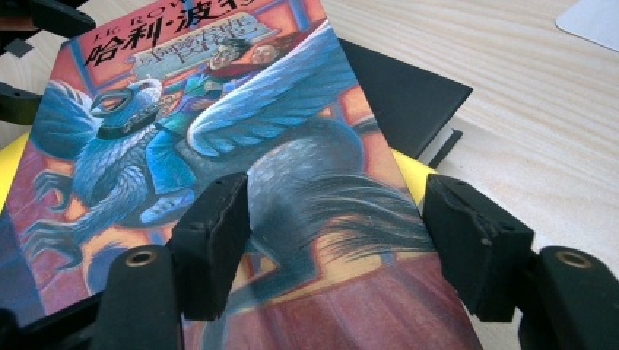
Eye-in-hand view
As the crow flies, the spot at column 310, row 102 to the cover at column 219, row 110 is 4.0 centimeters.
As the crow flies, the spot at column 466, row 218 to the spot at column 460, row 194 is 1.0 centimeters.
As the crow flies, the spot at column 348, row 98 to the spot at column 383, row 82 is 6.1 centimeters.
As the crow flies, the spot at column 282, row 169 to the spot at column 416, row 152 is 6.8 centimeters.
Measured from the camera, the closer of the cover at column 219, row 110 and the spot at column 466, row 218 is the spot at column 466, row 218.
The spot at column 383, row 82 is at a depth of 16.5 centimeters.
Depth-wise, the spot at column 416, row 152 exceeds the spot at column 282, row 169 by 3.7 centimeters.
